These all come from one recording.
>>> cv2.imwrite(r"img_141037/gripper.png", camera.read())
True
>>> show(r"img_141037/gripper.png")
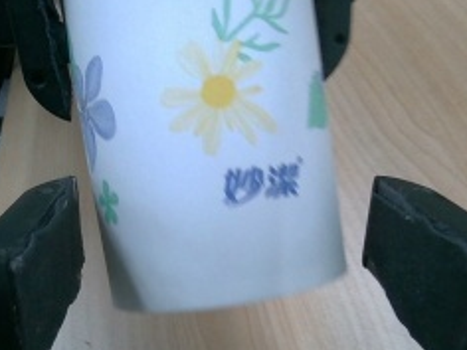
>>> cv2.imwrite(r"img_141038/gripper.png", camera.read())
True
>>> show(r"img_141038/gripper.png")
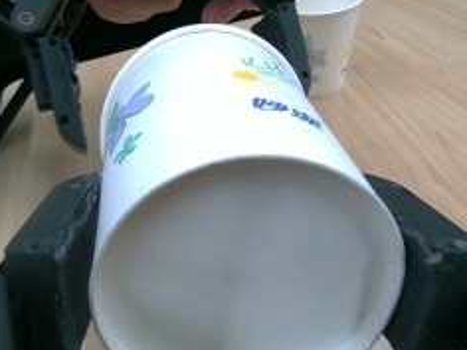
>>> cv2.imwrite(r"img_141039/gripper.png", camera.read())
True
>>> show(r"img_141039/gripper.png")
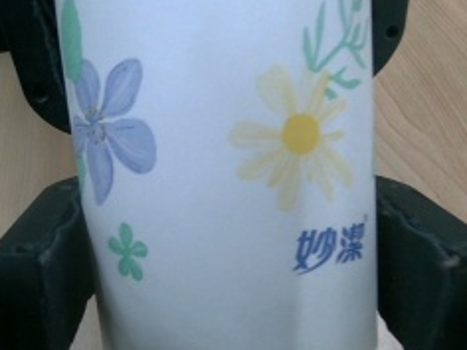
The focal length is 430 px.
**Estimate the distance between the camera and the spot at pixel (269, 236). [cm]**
I'd say 6.3 centimetres.

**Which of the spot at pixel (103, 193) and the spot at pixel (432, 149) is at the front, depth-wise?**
Looks like the spot at pixel (103, 193).

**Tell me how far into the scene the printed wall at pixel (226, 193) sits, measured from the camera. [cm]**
Roughly 6.0 centimetres from the viewpoint.

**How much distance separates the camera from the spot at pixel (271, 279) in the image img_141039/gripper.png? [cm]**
It's roughly 6.5 centimetres from the lens.

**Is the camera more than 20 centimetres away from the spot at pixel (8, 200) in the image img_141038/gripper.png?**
Yes.

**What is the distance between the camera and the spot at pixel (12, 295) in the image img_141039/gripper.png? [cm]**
It's 6.0 centimetres away.

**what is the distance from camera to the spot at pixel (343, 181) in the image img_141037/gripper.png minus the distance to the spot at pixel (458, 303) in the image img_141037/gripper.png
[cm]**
The gap is 15.8 centimetres.

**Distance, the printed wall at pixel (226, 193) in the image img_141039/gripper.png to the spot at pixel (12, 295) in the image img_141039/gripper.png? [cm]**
Looks like 3.5 centimetres.

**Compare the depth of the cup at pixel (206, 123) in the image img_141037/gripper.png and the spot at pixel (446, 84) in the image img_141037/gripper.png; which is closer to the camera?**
It's the cup at pixel (206, 123) in the image img_141037/gripper.png.

